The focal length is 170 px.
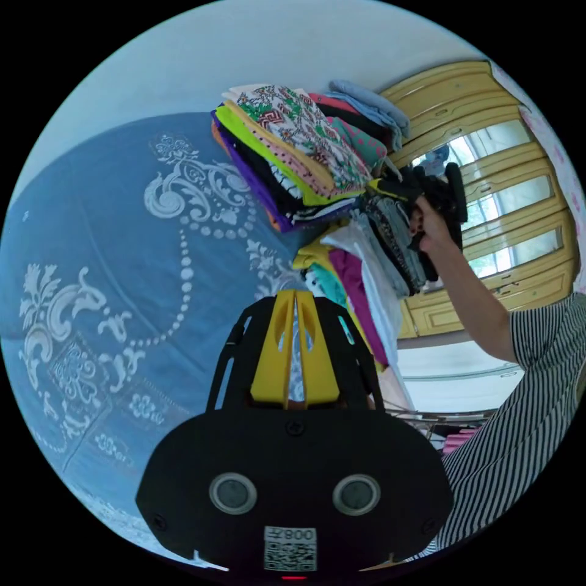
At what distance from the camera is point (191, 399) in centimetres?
25.8

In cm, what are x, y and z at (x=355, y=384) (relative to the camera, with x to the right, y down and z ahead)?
(2.5, 3.7, 6.4)

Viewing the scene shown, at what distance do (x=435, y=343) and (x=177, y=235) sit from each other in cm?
233.5

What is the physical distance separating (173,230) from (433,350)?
7.795 feet

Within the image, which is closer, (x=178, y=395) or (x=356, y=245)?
(x=178, y=395)

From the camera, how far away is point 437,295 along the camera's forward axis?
1.340m

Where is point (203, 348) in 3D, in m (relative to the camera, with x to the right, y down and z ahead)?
(-0.179, 0.100, 0.299)

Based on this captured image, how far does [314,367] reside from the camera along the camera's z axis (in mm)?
72

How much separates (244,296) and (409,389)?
9.983 feet

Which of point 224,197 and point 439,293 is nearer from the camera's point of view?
point 224,197

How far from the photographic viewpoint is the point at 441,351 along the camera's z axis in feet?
4.923

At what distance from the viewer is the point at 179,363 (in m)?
0.264

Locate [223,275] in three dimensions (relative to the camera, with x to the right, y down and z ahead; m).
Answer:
(-0.157, -0.048, 0.357)

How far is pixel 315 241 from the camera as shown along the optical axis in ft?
1.765

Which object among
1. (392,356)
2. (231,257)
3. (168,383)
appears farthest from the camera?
(392,356)

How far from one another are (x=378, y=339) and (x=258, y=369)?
1.666ft

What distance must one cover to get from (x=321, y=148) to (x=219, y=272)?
35.8 centimetres

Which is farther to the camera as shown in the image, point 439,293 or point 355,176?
point 439,293

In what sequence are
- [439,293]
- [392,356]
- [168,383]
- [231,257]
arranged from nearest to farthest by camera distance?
[168,383] → [231,257] → [392,356] → [439,293]

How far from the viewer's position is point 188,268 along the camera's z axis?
1.023 feet

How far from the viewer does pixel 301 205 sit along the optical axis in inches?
15.66

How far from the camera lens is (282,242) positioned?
48.3 centimetres

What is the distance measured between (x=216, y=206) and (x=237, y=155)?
168mm
